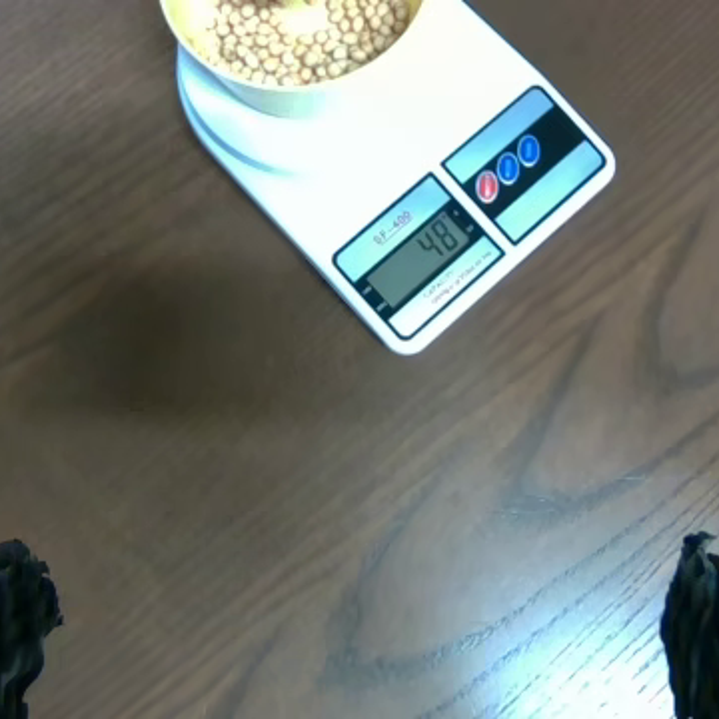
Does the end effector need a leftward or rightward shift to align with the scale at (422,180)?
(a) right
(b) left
(a)
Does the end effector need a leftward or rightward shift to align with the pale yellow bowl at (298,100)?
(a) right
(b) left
(b)
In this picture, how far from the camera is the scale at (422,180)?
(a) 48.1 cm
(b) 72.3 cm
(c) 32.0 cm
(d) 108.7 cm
(c)
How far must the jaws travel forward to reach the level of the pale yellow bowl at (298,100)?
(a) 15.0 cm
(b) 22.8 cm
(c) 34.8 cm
(b)
